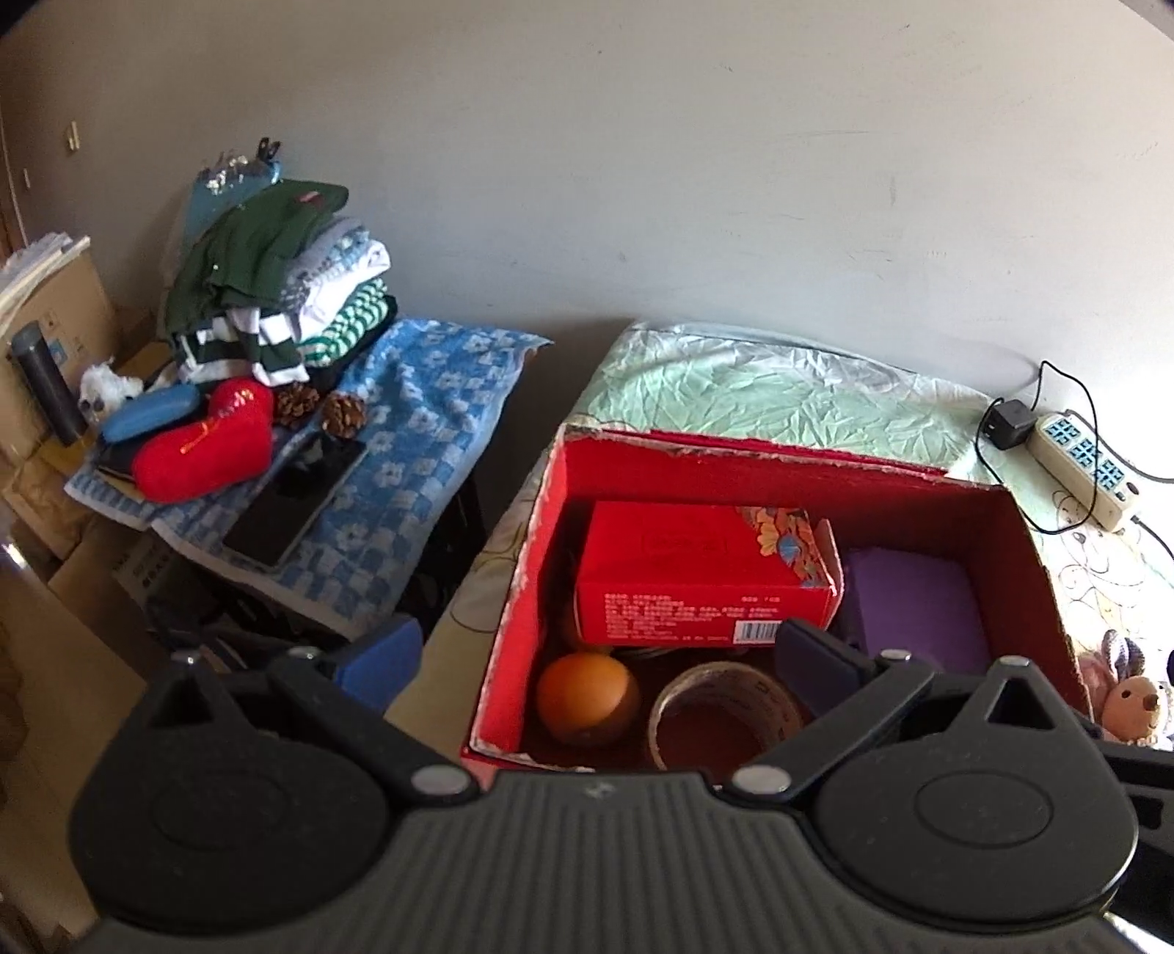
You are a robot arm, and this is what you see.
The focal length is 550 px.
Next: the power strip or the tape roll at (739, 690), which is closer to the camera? The tape roll
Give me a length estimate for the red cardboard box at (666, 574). About 13.0 centimeters
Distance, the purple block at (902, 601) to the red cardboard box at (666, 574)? About 15.7 centimeters
